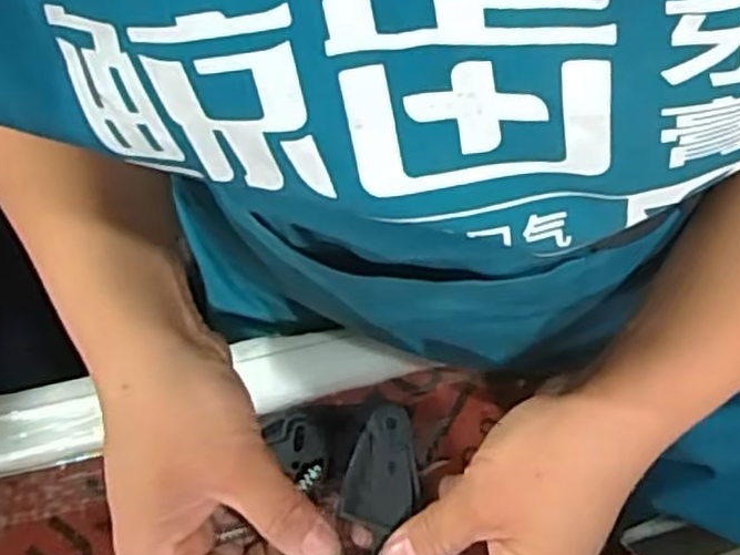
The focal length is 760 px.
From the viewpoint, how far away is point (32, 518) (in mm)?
454

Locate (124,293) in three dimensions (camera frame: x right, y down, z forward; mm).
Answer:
(-94, 5, 324)

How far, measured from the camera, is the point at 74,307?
0.327m

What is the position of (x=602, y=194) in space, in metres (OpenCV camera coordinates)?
(0.066, -0.024, 0.204)

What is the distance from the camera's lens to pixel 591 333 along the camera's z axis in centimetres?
36.4

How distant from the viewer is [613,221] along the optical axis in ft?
0.704

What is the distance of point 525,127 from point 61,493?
1.199 ft

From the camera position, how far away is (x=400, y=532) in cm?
31.6

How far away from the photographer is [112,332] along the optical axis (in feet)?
1.045

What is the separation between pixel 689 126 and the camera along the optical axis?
0.580 ft

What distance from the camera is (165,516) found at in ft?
1.011

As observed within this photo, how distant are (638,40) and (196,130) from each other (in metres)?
0.116

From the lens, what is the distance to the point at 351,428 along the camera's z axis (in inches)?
16.80

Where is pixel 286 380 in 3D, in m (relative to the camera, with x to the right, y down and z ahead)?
(-0.041, 0.055, 0.435)
